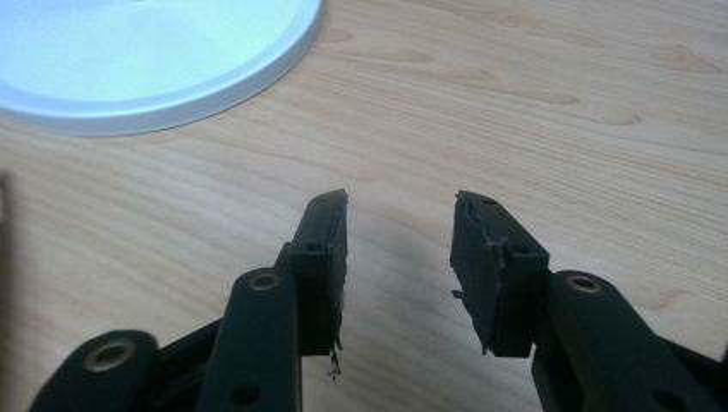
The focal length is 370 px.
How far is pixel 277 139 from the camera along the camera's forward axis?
0.178 metres

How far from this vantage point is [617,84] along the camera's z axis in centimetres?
21.0

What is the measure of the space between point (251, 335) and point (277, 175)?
0.117 meters

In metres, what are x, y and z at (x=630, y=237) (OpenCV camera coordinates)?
(0.114, 0.014, 0.158)

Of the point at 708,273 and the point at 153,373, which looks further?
the point at 708,273

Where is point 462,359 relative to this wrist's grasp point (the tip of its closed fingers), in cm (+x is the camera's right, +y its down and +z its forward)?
(2.6, 4.7, 1.8)

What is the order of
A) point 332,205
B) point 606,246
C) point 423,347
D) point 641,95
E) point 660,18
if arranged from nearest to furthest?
point 332,205
point 423,347
point 606,246
point 641,95
point 660,18

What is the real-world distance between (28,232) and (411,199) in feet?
0.513

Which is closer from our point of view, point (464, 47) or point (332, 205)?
point (332, 205)

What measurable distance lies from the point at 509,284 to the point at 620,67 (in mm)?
214

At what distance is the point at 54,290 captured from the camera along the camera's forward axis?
137 millimetres

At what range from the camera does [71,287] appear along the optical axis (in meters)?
0.138

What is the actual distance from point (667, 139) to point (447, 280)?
0.144 metres

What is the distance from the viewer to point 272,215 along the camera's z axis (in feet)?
0.515

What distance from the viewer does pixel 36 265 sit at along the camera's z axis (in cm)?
14.1

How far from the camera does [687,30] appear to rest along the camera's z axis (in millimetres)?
242

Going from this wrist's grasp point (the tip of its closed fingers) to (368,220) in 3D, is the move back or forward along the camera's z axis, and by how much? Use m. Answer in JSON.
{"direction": "forward", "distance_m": 0.045}

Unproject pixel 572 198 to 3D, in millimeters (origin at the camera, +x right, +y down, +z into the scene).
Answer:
(94, -3, 168)

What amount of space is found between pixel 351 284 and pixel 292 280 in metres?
0.075

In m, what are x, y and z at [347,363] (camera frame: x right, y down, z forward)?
(-0.005, 0.054, 0.128)

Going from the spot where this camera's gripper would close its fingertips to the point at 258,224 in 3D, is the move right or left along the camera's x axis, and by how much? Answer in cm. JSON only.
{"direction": "left", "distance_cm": 5.2}

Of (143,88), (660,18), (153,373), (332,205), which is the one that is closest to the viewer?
(153,373)

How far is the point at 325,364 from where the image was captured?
128 mm

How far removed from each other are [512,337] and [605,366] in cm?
2.5

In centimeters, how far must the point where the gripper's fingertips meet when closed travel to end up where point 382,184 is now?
5.7

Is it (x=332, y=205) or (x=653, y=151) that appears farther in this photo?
(x=653, y=151)

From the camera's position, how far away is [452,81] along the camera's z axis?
0.205 m
